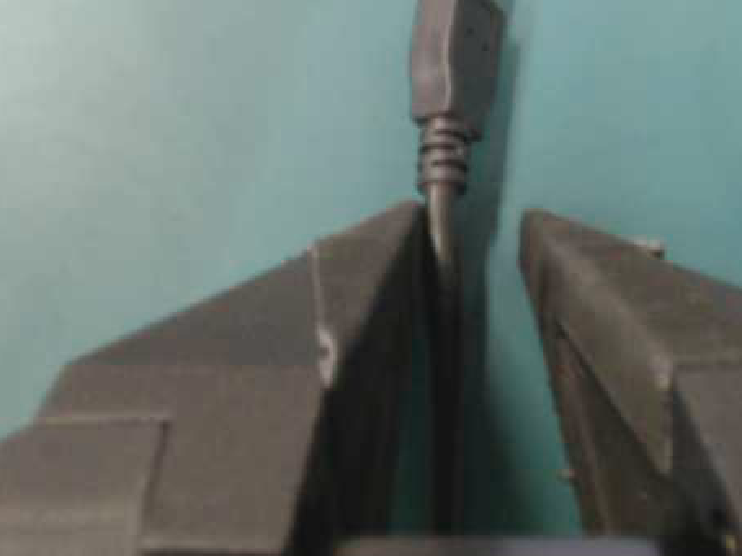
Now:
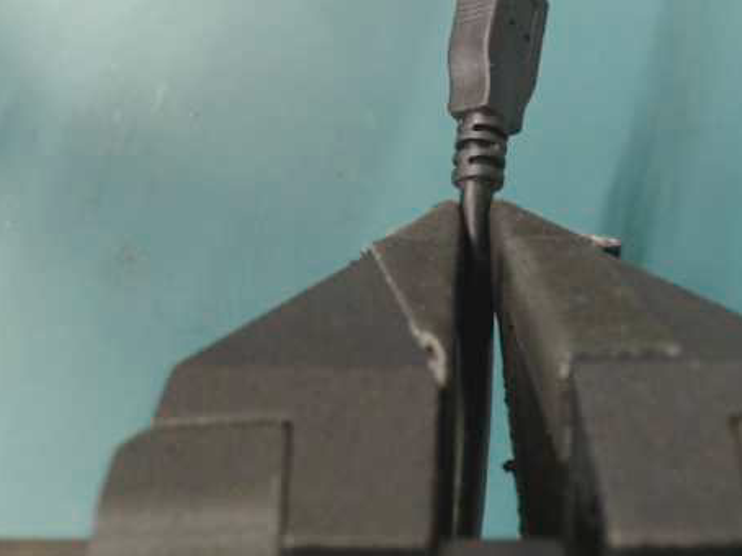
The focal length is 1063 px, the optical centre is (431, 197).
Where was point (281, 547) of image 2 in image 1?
on the gripper
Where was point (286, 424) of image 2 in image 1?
on the gripper
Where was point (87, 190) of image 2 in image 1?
out of view
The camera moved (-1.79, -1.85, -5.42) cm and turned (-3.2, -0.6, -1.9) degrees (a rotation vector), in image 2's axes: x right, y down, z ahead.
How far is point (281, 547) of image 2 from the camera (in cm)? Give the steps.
Same point in image 1: it moves with the camera, so can't triangulate
Depth ≈ 6.3 cm
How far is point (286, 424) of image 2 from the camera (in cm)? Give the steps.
Same point in image 1: it moves with the camera, so can't triangulate
Depth ≈ 7.2 cm
